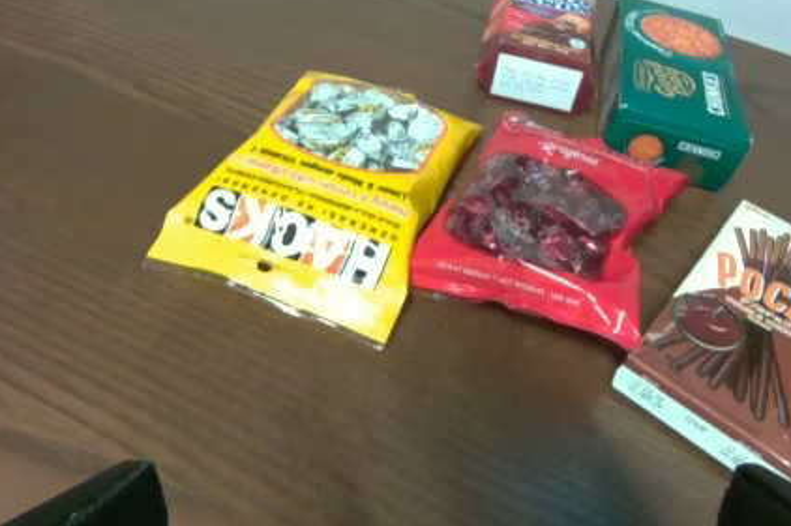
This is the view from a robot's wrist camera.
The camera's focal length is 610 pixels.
Input: In which direction, rightward or leftward from the camera, would a sideways sweep of the red snack packet at (527,242) bring it into contact with the yellow packet at (297,223)?
Output: Leftward
Input: Numbering them 1 and 2 from the right in this photo, which gets number 1, the red snack packet at (527,242) or the yellow packet at (297,223)?
Output: The red snack packet
